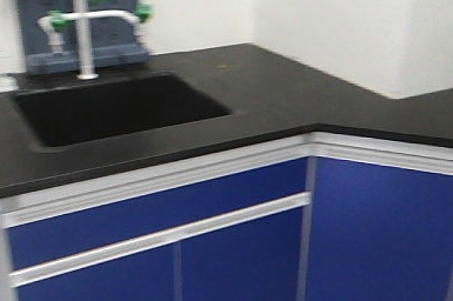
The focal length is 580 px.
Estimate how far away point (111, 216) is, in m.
1.288
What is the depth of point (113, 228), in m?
1.304
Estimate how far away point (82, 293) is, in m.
1.333
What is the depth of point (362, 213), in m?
1.516
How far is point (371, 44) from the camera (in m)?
1.610
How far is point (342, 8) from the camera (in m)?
1.686
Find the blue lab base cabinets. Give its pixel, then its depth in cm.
(447, 260), 151.0 cm
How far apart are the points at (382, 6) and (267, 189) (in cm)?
59.1
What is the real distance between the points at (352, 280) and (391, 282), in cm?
10.2
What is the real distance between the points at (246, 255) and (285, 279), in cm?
18.6
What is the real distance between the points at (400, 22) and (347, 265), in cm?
66.2
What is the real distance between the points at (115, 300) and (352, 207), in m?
0.654
